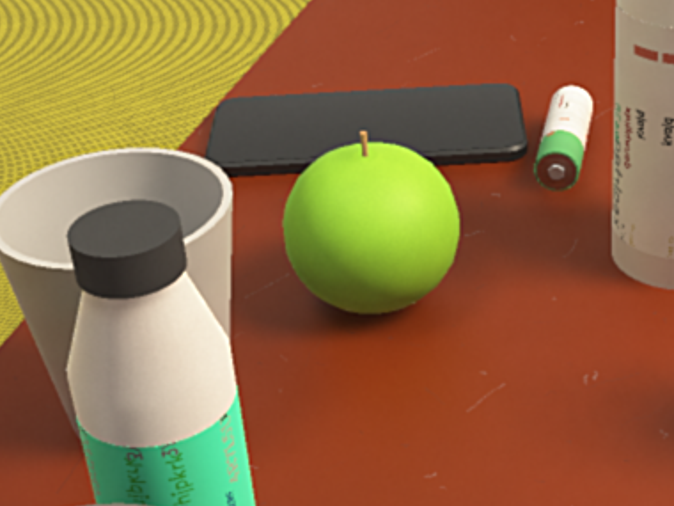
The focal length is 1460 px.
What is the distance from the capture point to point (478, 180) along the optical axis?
691mm

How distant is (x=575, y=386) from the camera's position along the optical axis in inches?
21.55

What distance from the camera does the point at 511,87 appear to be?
2.476ft

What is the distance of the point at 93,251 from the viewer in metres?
0.387

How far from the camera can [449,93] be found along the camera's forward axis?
75.5cm
